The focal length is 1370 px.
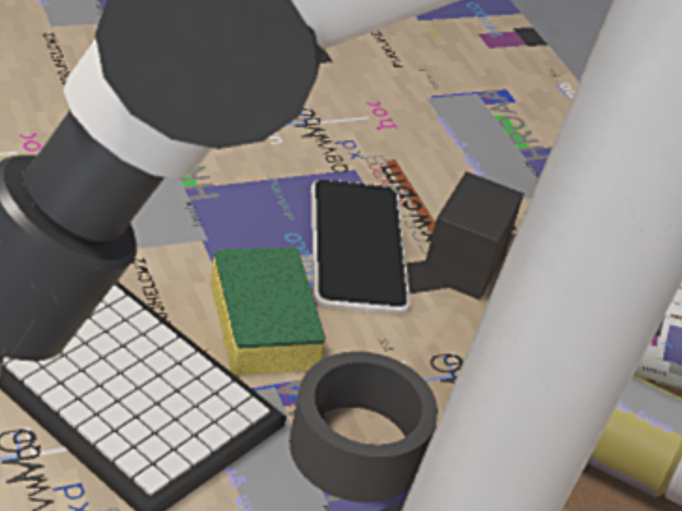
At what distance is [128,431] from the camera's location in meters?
0.936

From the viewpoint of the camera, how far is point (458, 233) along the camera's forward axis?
3.569 feet

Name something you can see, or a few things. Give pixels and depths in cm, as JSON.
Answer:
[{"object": "sponge", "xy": [266, 311], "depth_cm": 102.0}, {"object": "phone", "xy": [358, 248], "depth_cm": 113.3}, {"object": "block", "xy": [471, 234], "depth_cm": 108.4}]

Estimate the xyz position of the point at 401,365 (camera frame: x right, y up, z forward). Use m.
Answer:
(0.044, -0.079, 0.980)

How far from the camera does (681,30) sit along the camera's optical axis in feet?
1.413

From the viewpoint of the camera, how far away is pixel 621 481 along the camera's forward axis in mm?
991

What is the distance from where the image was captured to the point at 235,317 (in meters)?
1.010

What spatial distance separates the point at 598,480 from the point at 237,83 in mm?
568

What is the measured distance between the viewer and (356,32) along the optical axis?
511 mm

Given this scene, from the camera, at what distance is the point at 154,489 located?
0.903 meters

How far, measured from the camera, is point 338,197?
1179 millimetres

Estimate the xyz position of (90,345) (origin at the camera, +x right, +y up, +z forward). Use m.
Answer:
(-0.180, -0.065, 0.991)
